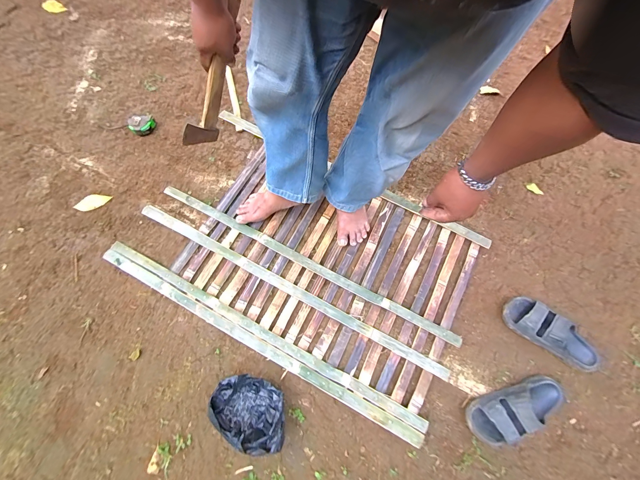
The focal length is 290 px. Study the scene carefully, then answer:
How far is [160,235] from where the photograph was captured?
0.950m

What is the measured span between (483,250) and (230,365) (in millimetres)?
866

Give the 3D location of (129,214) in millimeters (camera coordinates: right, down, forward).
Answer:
(-627, -84, 968)

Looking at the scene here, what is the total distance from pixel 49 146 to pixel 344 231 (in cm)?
107.4

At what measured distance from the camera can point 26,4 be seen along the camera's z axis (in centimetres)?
125.7

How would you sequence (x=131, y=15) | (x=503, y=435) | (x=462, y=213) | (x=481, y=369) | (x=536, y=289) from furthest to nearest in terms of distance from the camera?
(x=131, y=15), (x=536, y=289), (x=481, y=369), (x=503, y=435), (x=462, y=213)

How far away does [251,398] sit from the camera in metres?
0.788

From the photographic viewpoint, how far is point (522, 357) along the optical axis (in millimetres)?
874

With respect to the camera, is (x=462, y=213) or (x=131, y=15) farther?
(x=131, y=15)

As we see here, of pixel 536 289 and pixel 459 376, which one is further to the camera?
pixel 536 289

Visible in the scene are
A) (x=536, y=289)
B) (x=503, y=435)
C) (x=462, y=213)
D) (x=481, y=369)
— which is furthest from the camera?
(x=536, y=289)

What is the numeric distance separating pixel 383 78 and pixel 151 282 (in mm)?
831

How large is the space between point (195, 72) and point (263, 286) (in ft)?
2.945

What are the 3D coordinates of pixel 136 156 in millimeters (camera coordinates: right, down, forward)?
(-648, -292, 1037)

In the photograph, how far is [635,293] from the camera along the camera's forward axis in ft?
3.173

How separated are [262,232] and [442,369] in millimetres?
665

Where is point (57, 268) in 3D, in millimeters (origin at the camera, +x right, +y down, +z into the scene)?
(-813, 88, 910)

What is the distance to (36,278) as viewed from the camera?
0.895 m

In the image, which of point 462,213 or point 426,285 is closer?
point 462,213

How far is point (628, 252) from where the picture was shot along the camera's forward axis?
100.3 centimetres

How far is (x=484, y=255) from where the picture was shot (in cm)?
97.5

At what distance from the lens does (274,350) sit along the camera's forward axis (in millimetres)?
821

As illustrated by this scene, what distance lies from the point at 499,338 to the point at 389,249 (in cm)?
41.8
